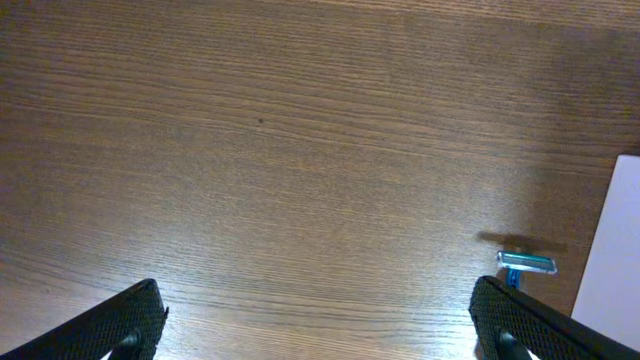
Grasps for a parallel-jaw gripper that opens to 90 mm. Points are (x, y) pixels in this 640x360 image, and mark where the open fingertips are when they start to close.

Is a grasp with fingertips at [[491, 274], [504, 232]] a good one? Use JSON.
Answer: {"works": true}

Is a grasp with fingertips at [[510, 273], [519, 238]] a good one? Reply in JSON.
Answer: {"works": true}

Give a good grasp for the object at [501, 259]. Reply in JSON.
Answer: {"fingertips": [[515, 276], [523, 237]]}

